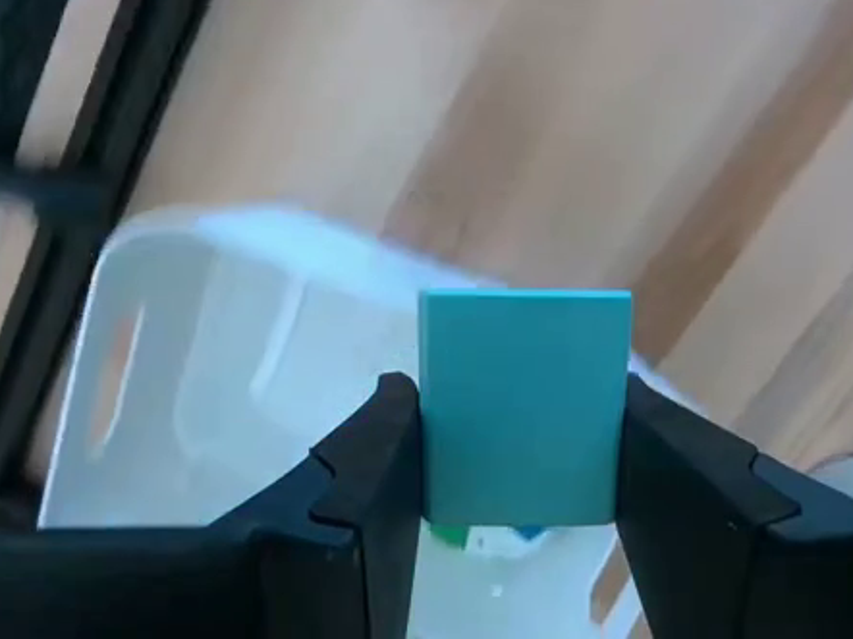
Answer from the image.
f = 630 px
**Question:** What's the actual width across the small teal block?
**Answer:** 2.9 centimeters

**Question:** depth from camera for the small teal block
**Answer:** 8.7 centimeters

